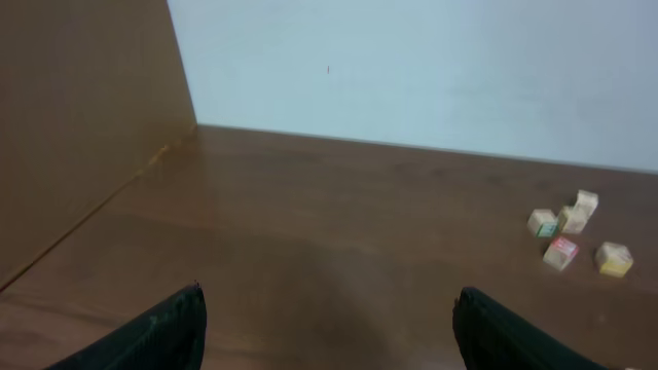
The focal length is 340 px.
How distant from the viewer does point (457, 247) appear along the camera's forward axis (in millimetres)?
527

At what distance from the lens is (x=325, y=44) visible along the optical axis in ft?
2.211

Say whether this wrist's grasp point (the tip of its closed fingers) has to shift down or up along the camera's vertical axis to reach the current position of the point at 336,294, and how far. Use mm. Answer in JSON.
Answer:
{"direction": "down", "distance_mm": 116}

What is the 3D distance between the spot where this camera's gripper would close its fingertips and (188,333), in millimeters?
37

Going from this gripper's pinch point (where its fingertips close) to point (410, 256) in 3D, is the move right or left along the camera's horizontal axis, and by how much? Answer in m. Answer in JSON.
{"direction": "right", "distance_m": 0.123}

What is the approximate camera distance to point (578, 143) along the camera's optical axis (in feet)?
2.273

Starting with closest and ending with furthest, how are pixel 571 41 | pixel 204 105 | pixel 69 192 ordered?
1. pixel 69 192
2. pixel 571 41
3. pixel 204 105

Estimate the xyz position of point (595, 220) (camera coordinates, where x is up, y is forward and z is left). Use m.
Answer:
(-0.061, 0.574, -0.460)

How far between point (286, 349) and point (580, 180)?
25.74 inches

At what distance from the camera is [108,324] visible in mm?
423

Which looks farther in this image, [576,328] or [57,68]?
[57,68]

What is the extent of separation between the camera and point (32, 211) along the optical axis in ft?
1.620

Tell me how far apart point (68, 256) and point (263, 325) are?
343 millimetres

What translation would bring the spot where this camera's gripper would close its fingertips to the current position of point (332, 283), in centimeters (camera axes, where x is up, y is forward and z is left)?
(-10.5, 37.9, -0.3)

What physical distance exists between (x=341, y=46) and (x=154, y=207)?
473 millimetres

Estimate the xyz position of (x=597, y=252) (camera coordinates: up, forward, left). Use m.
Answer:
(-0.101, 0.501, -0.405)

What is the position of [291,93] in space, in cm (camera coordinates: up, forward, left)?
(20.8, 75.0, 8.9)

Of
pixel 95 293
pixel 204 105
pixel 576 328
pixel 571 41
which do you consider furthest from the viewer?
pixel 204 105

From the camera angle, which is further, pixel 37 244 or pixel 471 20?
pixel 471 20

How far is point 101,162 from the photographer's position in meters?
0.596

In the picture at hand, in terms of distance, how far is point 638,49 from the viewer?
22.70 inches

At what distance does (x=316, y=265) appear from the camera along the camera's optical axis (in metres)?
0.498

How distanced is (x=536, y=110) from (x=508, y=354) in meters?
0.734

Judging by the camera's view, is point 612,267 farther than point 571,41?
No

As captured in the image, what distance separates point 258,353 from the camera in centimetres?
39.3

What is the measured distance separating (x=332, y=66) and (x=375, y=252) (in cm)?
40.0

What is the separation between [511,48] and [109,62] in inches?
28.50
